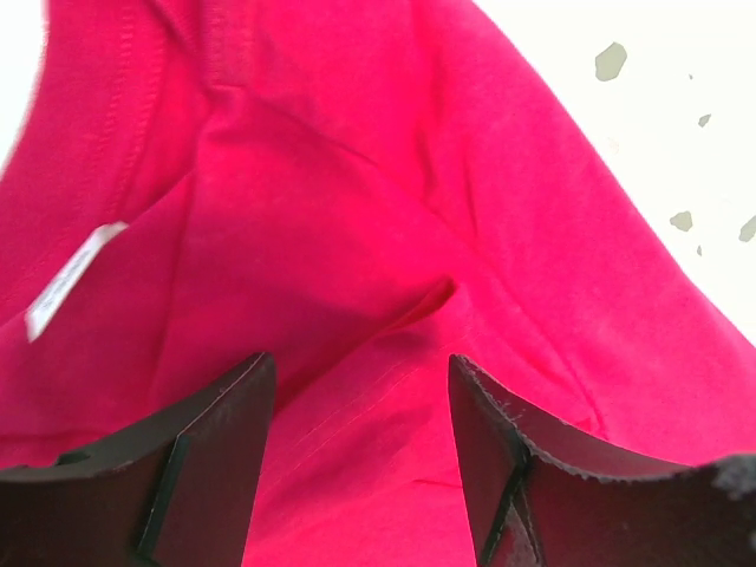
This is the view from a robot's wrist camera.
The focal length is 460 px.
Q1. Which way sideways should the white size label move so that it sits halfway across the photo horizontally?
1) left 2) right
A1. 2

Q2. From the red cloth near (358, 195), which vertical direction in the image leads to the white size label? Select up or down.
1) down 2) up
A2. 1

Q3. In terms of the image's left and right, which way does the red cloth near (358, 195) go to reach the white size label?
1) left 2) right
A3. 1

